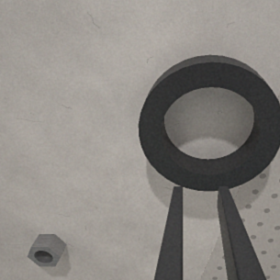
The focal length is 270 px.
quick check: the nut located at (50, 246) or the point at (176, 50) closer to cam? The point at (176, 50), I think.
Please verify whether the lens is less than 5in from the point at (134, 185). no
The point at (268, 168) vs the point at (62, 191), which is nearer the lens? Pretty sure it's the point at (268, 168).
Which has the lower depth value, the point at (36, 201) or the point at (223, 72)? The point at (223, 72), it seems.
